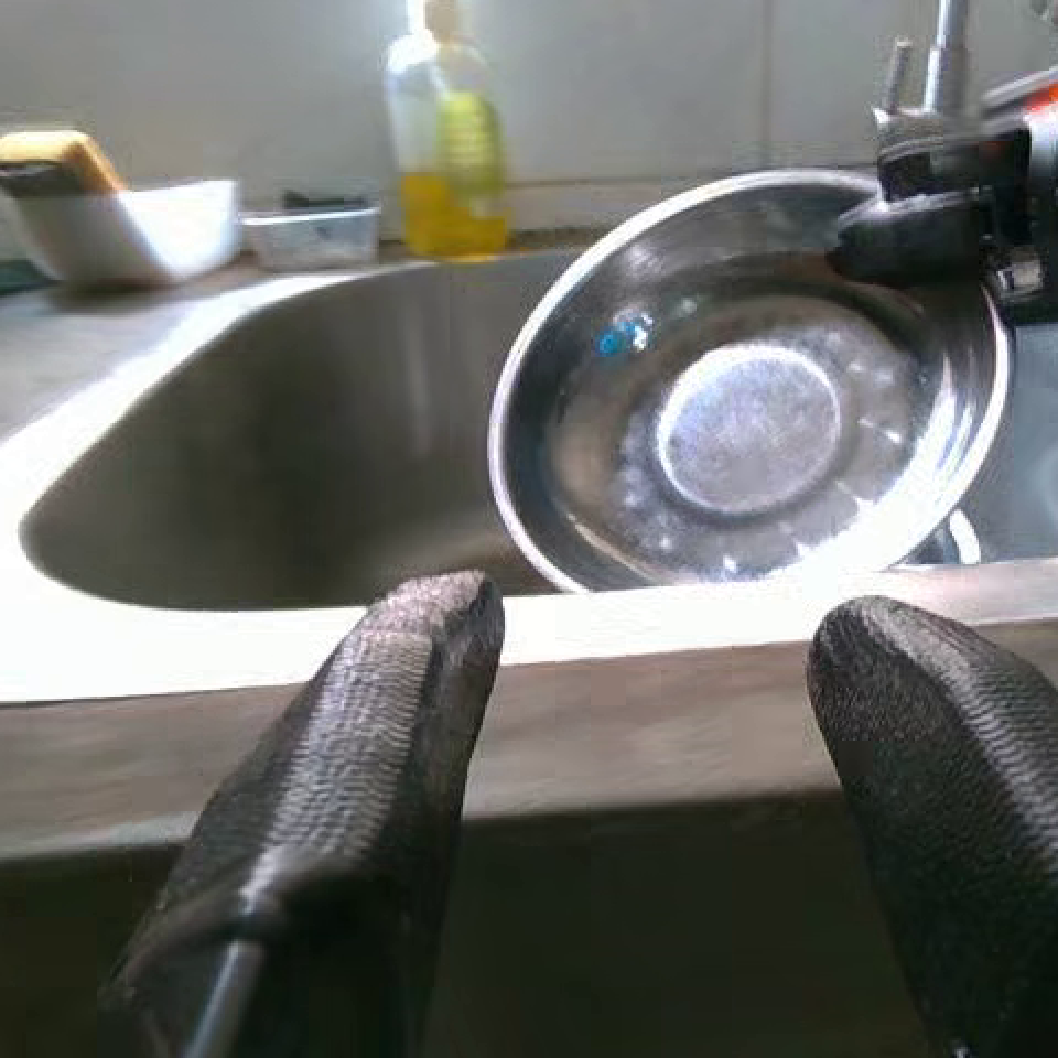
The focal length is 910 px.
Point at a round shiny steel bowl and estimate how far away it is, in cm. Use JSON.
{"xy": [719, 408], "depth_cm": 29.1}
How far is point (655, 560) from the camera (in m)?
0.276
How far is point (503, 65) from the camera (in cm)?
59.7
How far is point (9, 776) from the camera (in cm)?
14.8
